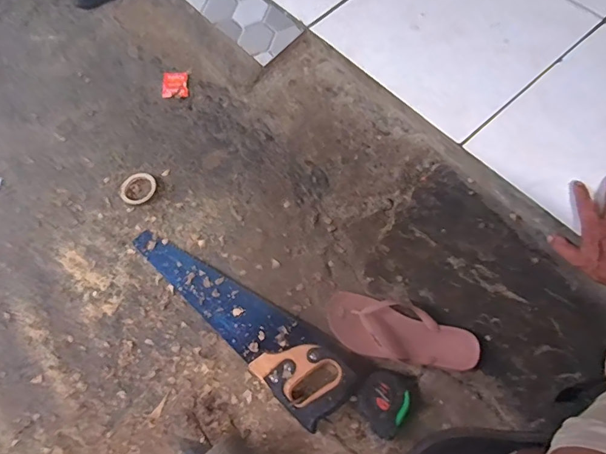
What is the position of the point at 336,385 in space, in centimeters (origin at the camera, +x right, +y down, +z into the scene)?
(5.0, 23.3, 62.9)

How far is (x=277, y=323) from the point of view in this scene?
2.275 feet

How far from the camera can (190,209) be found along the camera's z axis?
2.661ft

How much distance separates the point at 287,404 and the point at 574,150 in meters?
0.61

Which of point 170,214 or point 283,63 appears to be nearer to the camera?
point 170,214

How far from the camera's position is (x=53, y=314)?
746mm

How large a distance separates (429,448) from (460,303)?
216 mm

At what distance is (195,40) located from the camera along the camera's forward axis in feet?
3.08

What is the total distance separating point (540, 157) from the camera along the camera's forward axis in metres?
0.70

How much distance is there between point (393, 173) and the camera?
2.537ft

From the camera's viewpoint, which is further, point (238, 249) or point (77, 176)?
point (77, 176)

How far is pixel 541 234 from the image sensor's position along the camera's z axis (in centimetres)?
69.6

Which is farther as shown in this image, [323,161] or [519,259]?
[323,161]

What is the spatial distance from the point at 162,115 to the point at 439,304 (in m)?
0.66

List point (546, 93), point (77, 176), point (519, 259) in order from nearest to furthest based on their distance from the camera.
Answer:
point (519, 259), point (546, 93), point (77, 176)

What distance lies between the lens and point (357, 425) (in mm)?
636

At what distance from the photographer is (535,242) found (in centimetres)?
69.2

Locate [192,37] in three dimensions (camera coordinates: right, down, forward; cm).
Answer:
(-24.5, -42.1, 94.4)

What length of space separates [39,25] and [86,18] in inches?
4.64

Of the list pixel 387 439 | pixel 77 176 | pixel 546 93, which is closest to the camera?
pixel 387 439

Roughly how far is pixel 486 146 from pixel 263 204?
1.311 ft

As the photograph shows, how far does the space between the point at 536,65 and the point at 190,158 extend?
0.68 metres

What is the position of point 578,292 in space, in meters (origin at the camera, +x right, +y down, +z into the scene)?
(0.419, 0.100, 0.653)
